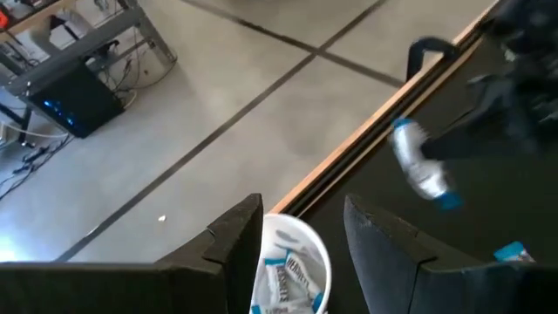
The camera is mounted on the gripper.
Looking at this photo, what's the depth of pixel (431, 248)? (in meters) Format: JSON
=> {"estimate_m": 0.06}
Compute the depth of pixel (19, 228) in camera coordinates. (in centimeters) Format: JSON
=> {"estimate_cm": 202}
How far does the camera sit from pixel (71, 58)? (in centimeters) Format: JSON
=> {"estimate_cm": 225}
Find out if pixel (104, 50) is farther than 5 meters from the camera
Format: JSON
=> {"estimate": false}
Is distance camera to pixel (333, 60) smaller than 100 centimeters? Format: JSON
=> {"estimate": false}
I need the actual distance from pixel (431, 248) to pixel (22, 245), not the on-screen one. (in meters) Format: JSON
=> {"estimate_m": 2.65}
